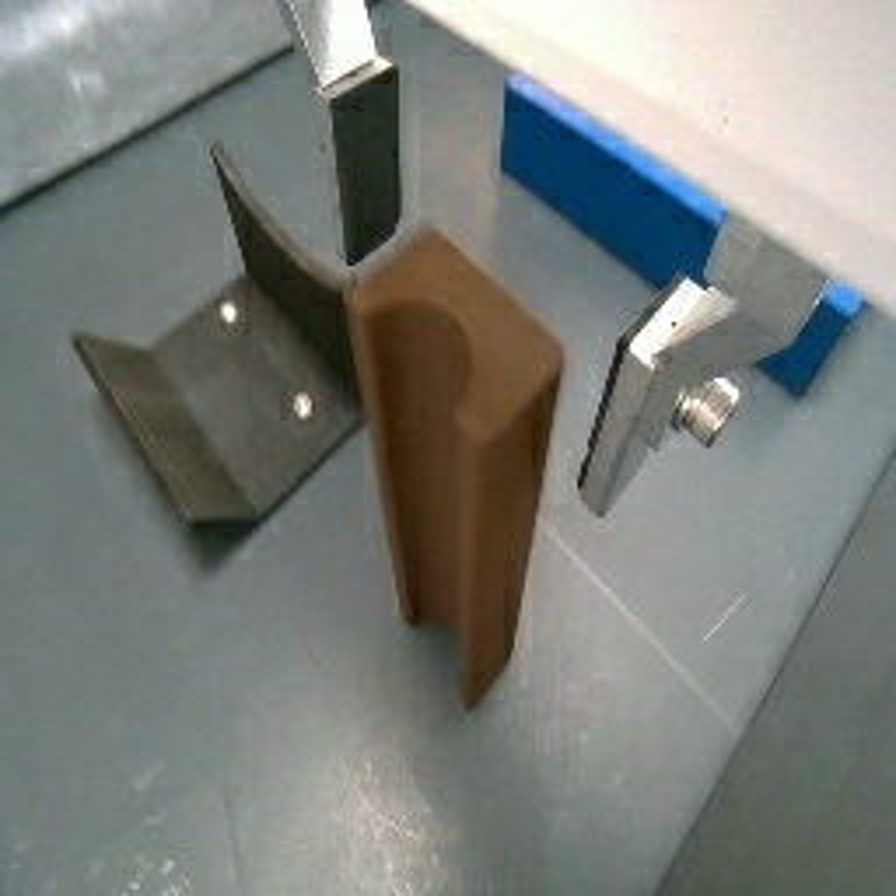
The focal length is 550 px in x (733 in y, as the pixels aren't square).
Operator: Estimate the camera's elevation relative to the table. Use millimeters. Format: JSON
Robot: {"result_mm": 242}
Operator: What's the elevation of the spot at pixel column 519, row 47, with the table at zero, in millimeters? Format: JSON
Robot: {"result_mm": 199}
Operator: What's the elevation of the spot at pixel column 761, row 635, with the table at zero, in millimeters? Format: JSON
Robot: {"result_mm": 0}
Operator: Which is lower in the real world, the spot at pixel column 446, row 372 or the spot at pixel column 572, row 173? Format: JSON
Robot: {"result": "spot at pixel column 572, row 173"}
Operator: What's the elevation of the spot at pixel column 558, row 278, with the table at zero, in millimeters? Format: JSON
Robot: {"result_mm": 0}
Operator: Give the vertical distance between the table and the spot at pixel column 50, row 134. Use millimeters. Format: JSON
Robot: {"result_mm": 20}
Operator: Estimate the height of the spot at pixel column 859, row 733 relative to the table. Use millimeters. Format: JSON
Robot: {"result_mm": 35}
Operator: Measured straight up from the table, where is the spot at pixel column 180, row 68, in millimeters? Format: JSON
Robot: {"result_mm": 19}
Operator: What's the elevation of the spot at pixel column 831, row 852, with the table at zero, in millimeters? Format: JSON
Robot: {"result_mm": 39}
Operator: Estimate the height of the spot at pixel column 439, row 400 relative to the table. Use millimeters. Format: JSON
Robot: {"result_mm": 122}
